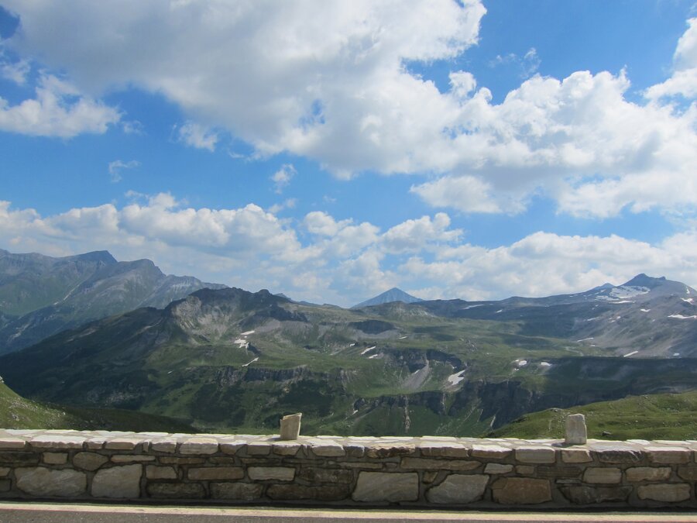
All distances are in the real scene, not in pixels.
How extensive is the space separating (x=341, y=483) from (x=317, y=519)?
3.35 feet

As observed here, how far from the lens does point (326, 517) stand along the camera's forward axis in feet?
30.1

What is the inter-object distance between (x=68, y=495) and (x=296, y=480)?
448 cm

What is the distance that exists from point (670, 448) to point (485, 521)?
4.16 meters

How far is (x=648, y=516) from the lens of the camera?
370 inches

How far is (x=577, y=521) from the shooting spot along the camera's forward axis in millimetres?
9109

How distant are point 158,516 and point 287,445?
2.56m

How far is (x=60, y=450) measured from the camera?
32.9 ft

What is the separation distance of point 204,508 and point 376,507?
10.7 ft

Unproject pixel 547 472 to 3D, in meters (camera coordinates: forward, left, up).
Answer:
(9.93, -3.89, -4.11)

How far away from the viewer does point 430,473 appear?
32.7ft

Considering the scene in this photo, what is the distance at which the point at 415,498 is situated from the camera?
9953 millimetres

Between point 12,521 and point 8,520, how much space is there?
0.08 m

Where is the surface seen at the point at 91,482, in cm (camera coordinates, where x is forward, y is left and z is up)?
(1002, 506, -435)

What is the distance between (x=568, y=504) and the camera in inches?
390

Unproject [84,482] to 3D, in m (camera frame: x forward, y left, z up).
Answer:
(10.02, 5.19, -4.35)

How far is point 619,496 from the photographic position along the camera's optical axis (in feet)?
32.6

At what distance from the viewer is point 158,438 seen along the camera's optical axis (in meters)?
10.5
